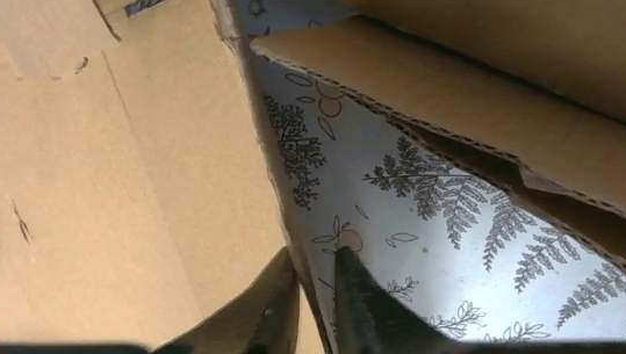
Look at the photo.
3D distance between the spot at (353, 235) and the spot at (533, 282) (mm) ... 65
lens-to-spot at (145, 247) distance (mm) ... 242
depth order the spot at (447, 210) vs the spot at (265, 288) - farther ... spot at (447, 210)
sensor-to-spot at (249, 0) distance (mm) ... 173
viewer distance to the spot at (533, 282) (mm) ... 167
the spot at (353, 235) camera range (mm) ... 191
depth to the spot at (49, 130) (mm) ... 240
